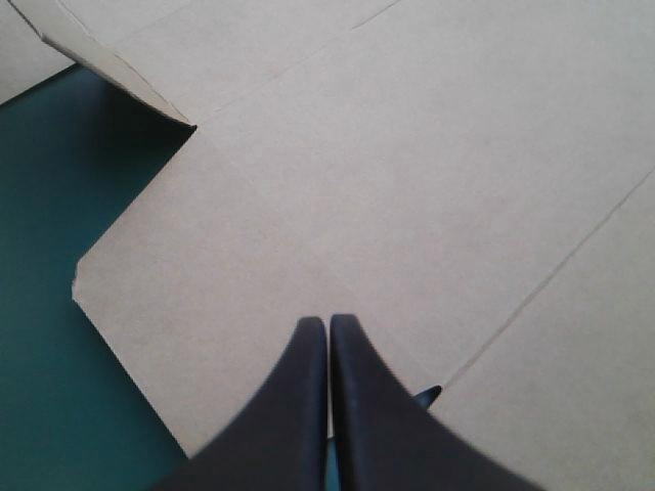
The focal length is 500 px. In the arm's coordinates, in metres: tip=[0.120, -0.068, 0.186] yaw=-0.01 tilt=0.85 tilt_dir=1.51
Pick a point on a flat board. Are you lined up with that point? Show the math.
Flat board: pixel (409, 184)
Going straight down, the gripper lands at: (314, 416)
Error right in the picture ≈ 0.056 m
Error up in the picture ≈ 0.120 m
Picture right, in the arm's axes = (cos(yaw), sin(yaw)) = (cos(-0.01), sin(-0.01)) = (1.000, -0.010)
Picture up, in the arm's axes = (-sin(yaw), cos(yaw)) = (0.010, 1.000)
Move = error right × picture right + error up × picture up = 0.056 × (1.000, -0.010) + 0.120 × (0.010, 1.000) = (0.057, 0.119) m
Target = tip + move = (0.120, -0.068) + (0.057, 0.119) = (0.177, 0.051) m
Length of the move = √(0.057² + 0.119²) = 0.132 m
Lined up (within 0.02 m)? 0.132 ≥ 0.02, so no
